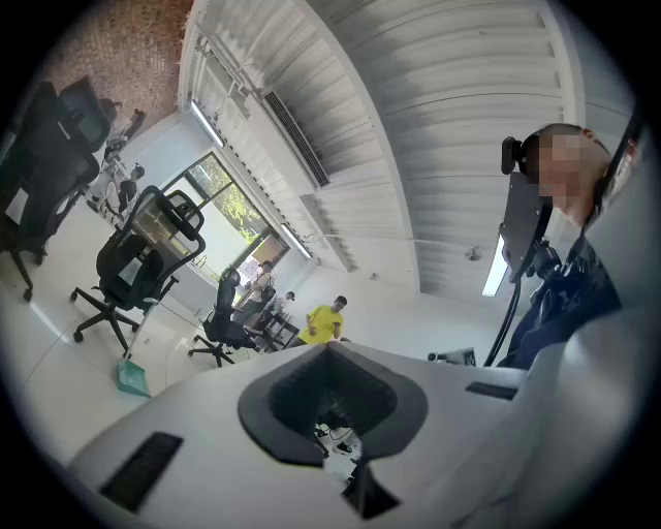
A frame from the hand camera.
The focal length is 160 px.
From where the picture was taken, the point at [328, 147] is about 2251 millimeters away.
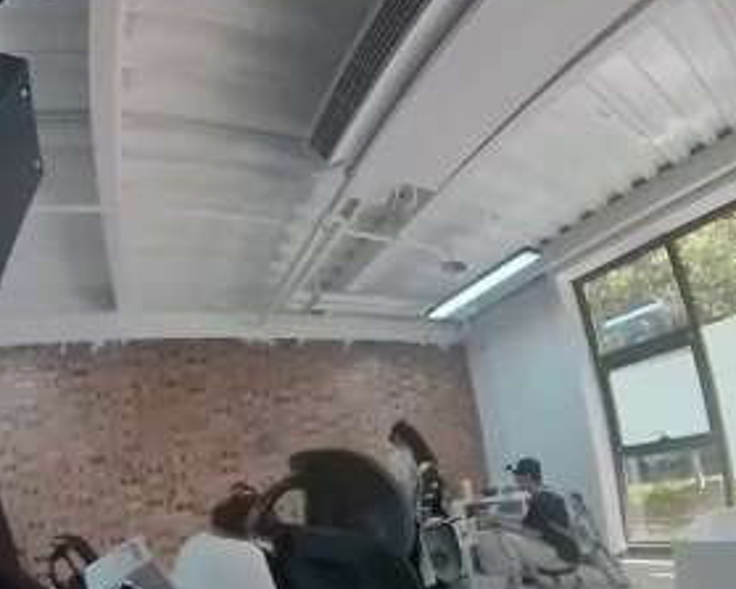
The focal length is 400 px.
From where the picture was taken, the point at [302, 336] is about 4566 millimeters away.
